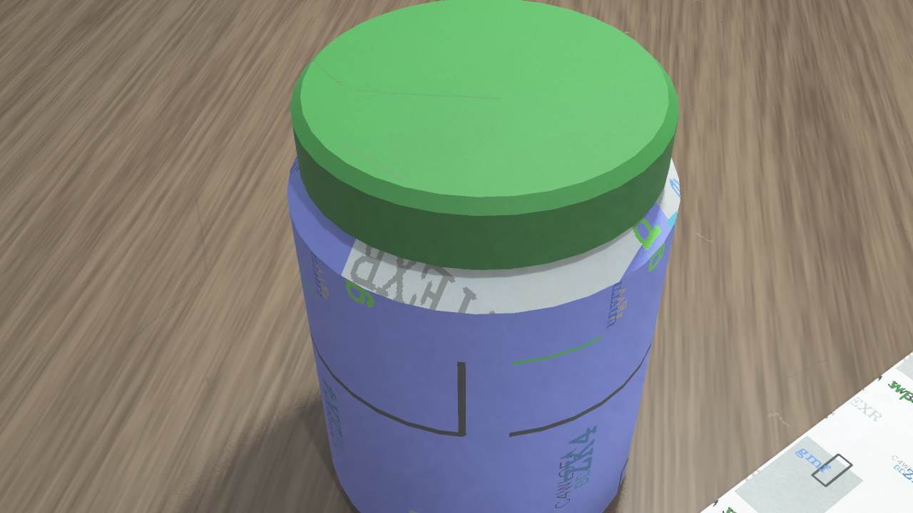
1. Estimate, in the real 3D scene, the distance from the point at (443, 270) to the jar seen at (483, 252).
0.9 cm
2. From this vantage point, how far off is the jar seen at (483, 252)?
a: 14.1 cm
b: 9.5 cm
a
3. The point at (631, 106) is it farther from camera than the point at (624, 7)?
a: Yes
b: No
b
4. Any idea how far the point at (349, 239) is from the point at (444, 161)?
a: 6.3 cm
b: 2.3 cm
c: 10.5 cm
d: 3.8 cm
b
